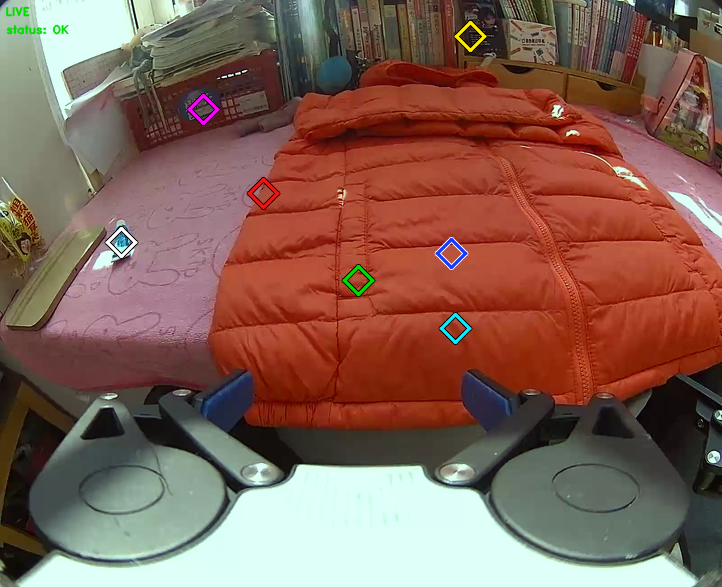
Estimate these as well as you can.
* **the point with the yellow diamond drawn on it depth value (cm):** 50.8
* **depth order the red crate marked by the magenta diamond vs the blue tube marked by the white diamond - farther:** red crate
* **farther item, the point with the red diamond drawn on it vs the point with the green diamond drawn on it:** point with the red diamond drawn on it
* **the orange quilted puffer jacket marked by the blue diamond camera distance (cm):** 21.6
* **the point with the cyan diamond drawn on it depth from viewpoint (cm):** 18.3
